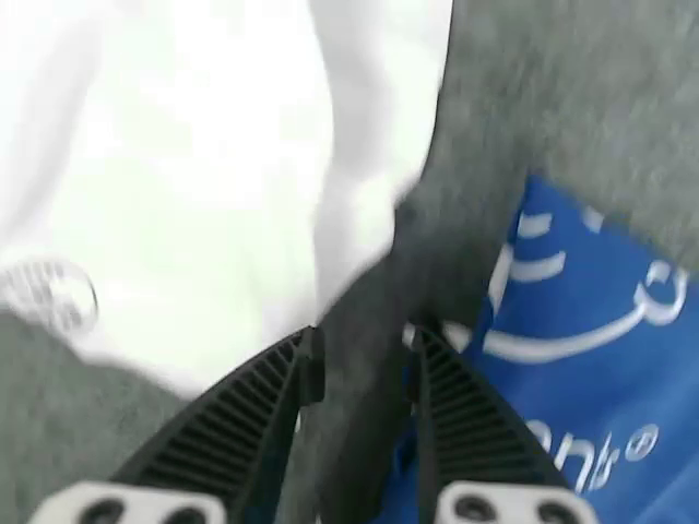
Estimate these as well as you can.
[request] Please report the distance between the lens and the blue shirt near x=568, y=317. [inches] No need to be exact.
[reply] 6
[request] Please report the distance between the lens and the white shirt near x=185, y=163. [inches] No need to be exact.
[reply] 6
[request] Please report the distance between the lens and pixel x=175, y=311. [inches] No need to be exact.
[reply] 7
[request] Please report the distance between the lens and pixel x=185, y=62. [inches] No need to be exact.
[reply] 6
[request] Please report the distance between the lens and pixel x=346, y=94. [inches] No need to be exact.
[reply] 7
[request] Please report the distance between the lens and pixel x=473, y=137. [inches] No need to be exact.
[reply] 8
